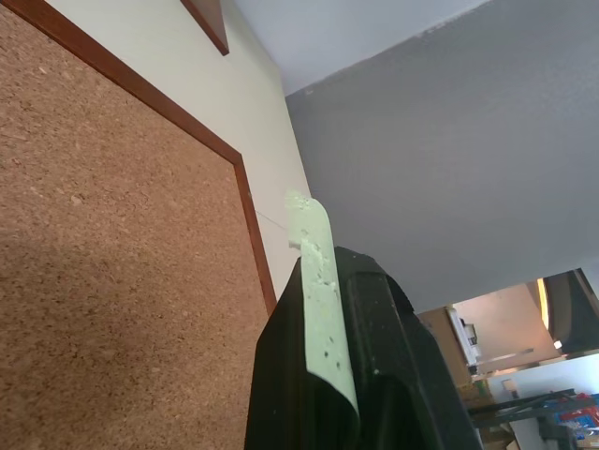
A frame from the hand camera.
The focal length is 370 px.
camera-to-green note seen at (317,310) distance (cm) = 6.5
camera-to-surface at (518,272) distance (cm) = 69.2
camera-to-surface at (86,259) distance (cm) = 14.0
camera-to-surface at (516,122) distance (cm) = 66.0
